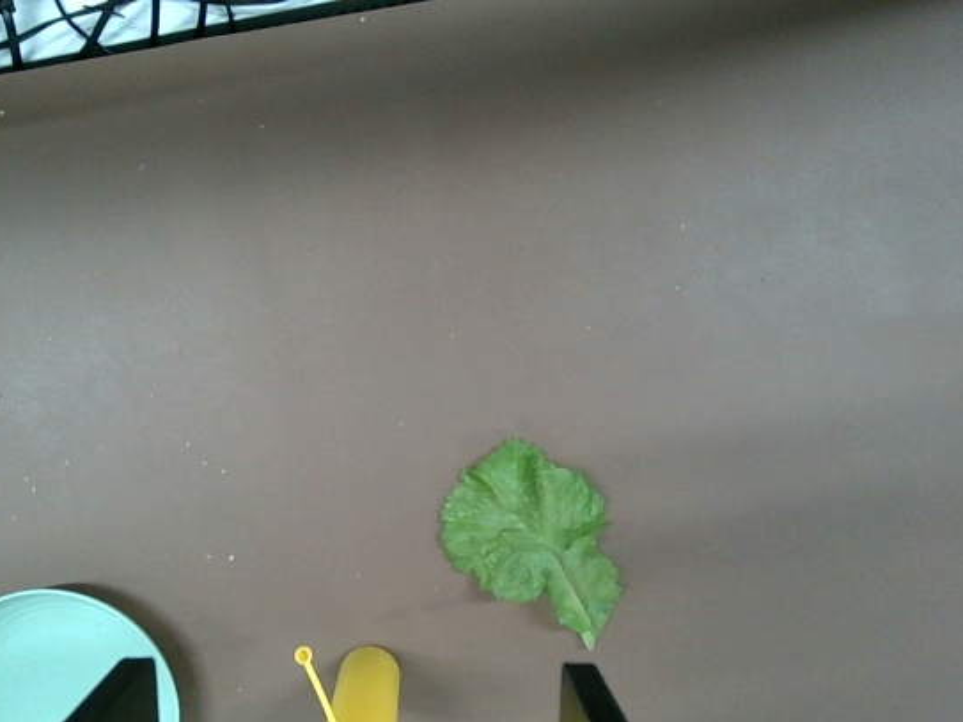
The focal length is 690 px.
sideways offset the lettuce leaf vs gripper
Answer in centimeters. A rough figure will do. Use a full sentence. Answer: The sideways correction needed to align the end effector with the lettuce leaf is 10 cm right.
Would moving the gripper 50 cm in its pointing direction leave it still before the lettuce leaf? Answer: No.
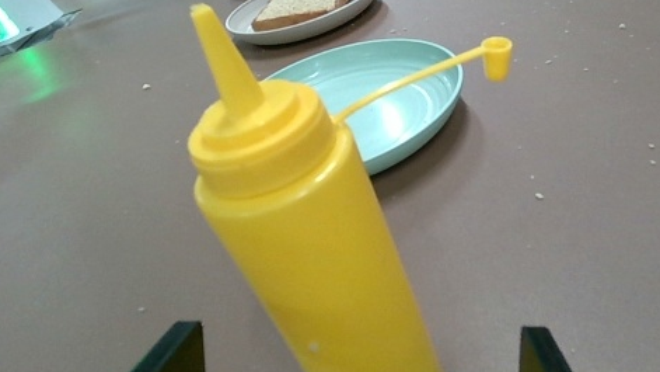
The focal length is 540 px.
sideways offset the yellow plastic squeeze bottle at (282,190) vs gripper
Answer in centimeters. A rough figure will do. Use a full sentence. Answer: The sideways correction needed to align the end effector with the yellow plastic squeeze bottle is 2 cm left.
